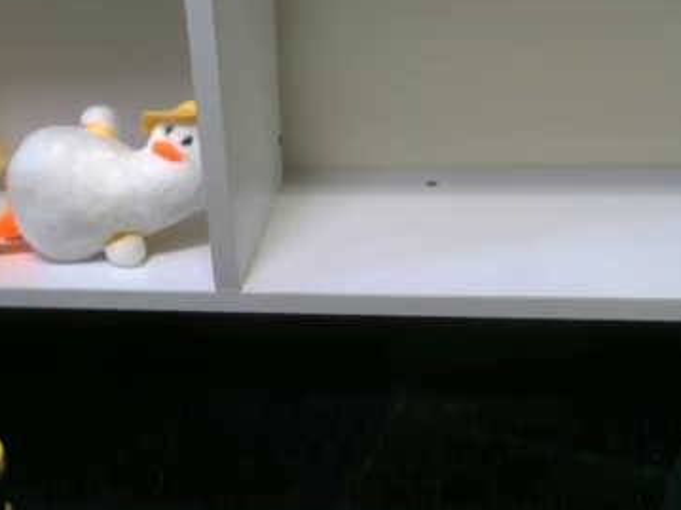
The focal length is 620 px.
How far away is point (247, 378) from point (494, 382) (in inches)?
6.10

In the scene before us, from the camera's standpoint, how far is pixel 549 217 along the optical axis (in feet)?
1.33

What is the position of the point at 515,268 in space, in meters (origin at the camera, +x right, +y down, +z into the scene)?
(0.093, 0.007, 0.342)

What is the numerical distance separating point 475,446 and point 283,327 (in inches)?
6.33

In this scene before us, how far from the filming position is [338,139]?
0.49 m

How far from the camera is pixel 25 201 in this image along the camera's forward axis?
0.33 m

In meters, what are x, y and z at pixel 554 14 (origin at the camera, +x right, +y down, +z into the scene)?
(0.149, -0.169, 0.448)

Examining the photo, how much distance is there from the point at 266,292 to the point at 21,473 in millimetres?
168

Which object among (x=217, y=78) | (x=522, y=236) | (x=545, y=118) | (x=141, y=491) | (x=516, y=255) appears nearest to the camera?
(x=217, y=78)

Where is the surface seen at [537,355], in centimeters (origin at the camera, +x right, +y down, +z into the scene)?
(12.8, 6.6, 41.4)

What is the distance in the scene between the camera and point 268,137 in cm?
41.0

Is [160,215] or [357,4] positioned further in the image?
[357,4]

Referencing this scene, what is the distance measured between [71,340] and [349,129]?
0.26 metres

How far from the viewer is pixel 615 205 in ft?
1.39

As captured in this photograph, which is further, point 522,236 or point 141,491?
point 522,236

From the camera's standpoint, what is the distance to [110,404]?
0.37 metres

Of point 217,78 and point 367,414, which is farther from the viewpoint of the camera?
point 367,414

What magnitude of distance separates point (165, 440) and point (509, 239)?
231 millimetres

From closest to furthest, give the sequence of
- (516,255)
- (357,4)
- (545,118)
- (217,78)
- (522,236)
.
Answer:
(217,78), (516,255), (522,236), (357,4), (545,118)

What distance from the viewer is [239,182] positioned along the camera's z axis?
0.32 m

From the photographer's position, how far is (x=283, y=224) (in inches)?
15.66

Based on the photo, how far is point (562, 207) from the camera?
0.42 meters

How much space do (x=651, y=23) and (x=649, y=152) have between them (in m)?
0.10
